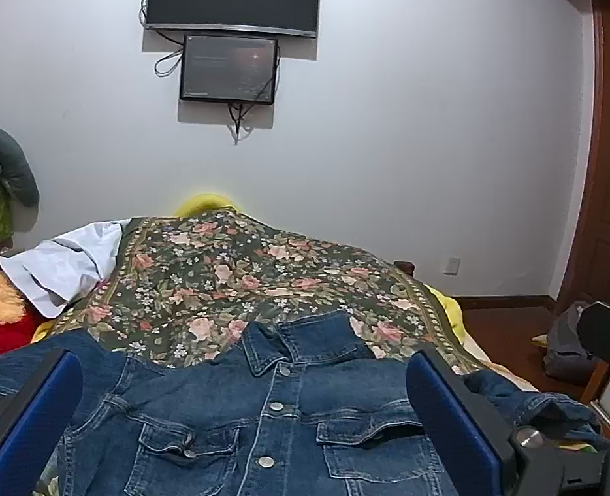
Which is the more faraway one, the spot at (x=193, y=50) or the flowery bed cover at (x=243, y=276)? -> spot at (x=193, y=50)
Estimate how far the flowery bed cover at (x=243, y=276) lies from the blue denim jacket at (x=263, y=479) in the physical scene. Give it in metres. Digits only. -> 0.63
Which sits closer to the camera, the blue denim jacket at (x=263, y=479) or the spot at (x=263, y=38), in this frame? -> blue denim jacket at (x=263, y=479)
